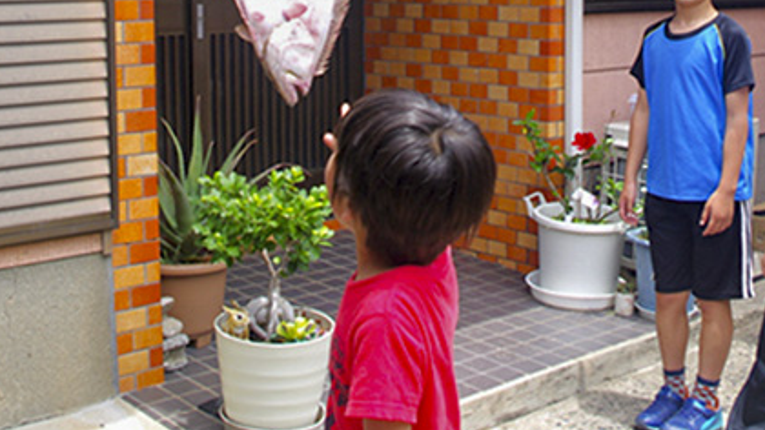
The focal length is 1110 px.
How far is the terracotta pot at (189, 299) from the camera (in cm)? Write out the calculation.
Edges: (198, 262), (198, 346)
Physical size ≈ 33.4 cm
Size in pixels = 346 - 262 = 84 px
Depth = focal length · physical size / size in pixels = 1110 · 33.4 / 84 = 441.4 cm
